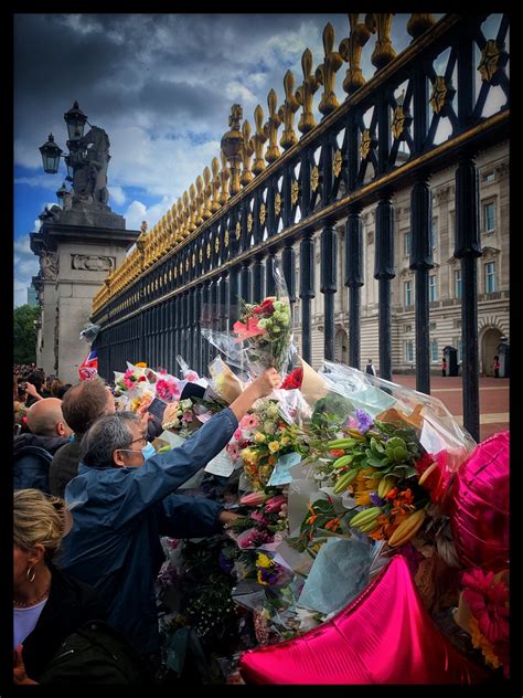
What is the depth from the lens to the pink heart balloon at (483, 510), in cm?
116.2
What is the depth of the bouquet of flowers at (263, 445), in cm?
209.2
